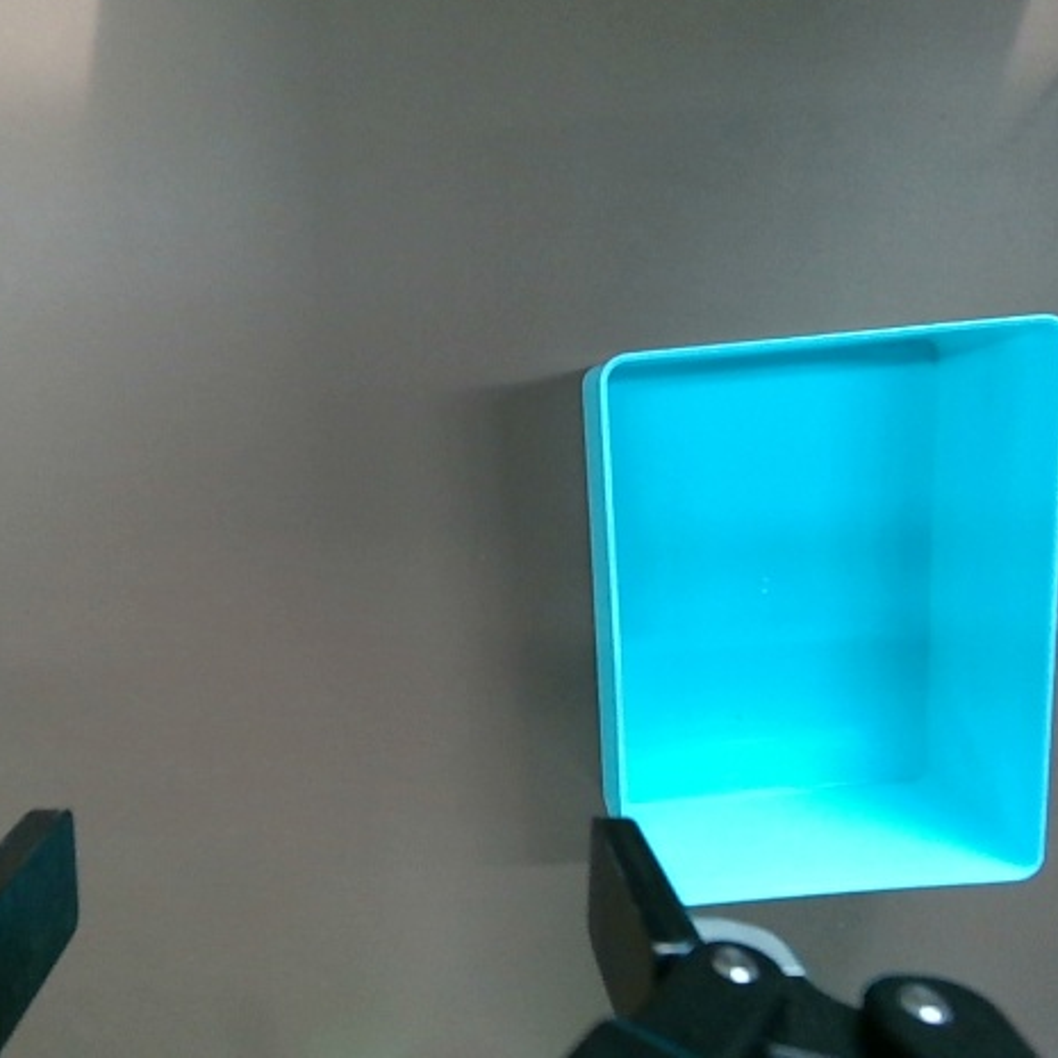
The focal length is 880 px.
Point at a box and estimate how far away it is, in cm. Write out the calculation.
Location: (601, 581)
Opposite edges: (825, 336), (854, 892)
Span in the image = sqrt((854 - 825)^2 + (892 - 336)^2) = 557 px
Physical span: about 32.8 cm
Distance from the camera = focal length * physical span / span in the image = 880 * 32.8 / 557 = 51.8 cm
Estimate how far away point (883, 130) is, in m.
0.52
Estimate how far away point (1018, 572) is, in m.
0.50
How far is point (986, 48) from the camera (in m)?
0.51
